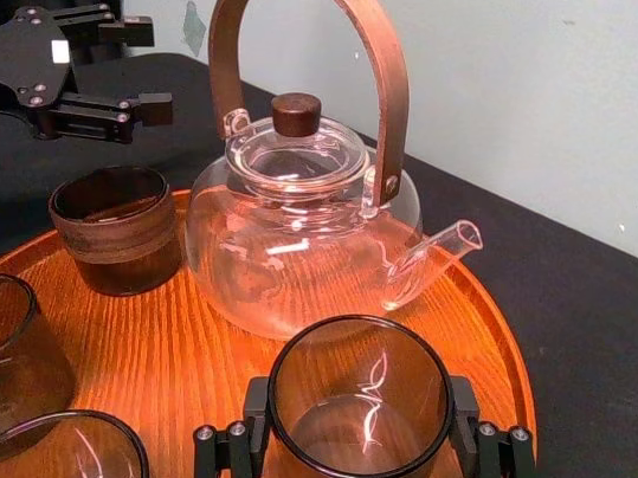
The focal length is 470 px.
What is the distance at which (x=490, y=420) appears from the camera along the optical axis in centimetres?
22.4

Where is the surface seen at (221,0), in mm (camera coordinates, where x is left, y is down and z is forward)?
(48, -118, 236)

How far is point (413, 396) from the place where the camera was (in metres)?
0.185

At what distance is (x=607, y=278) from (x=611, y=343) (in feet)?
0.217

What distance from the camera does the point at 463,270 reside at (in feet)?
0.987

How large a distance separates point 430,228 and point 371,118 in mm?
185

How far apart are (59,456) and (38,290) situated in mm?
165

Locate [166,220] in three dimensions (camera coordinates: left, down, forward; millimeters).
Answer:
(96, -11, 299)

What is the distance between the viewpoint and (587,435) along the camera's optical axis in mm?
222

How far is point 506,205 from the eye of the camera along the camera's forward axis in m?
0.398

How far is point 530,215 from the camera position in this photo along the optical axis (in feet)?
1.262

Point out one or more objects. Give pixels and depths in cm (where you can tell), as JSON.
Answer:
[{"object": "glass", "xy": [361, 378]}, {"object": "teapot", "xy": [297, 236], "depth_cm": 23.7}, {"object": "tray", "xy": [198, 330], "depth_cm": 28.0}]

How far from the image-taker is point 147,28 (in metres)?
0.322

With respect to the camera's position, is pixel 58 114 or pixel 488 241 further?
pixel 488 241

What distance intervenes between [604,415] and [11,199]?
47.0 cm

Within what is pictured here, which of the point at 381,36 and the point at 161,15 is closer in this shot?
the point at 381,36

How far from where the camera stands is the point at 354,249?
0.237 metres

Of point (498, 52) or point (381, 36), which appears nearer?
point (381, 36)
